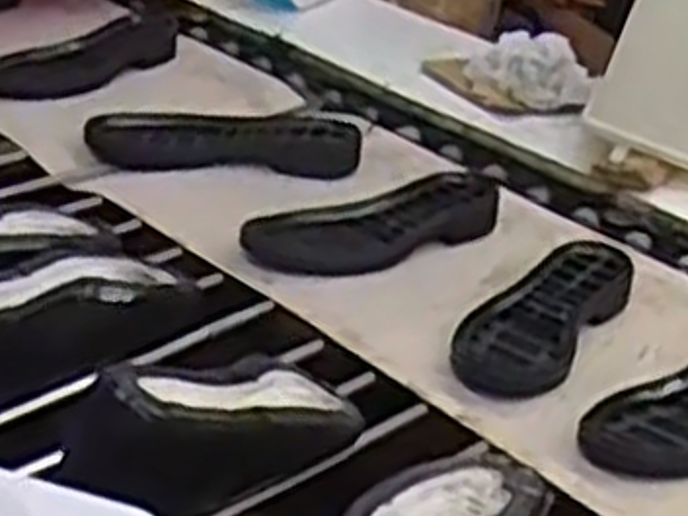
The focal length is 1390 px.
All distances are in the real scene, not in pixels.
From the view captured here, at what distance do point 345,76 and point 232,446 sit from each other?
80.2 centimetres

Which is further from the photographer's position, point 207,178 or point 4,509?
point 207,178

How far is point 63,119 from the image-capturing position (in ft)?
4.603

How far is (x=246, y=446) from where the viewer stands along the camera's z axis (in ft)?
2.755

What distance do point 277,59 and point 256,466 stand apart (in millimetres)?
825

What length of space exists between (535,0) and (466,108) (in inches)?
53.47

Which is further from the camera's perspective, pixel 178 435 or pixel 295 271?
pixel 295 271

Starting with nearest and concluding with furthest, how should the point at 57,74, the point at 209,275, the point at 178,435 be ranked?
the point at 178,435 → the point at 209,275 → the point at 57,74

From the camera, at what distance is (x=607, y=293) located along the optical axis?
3.763 ft

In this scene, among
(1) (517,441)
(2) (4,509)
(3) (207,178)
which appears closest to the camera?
(2) (4,509)

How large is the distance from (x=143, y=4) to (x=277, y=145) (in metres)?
0.446

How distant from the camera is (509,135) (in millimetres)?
1446

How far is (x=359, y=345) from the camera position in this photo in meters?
1.068

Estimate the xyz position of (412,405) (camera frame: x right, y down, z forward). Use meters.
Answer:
(0.049, 0.108, 1.010)

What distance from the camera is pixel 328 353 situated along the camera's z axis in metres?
1.056

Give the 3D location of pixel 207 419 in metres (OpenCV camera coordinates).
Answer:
(-0.079, 0.094, 0.800)

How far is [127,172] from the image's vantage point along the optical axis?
1287 mm

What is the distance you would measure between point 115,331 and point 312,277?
0.745 ft

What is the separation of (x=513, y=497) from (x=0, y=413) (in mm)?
362

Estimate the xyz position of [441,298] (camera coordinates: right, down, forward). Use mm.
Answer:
(80, 34, 1146)

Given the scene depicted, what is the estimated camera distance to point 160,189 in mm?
1274

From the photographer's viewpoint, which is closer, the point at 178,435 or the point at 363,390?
the point at 178,435

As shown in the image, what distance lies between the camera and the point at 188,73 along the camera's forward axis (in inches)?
59.22
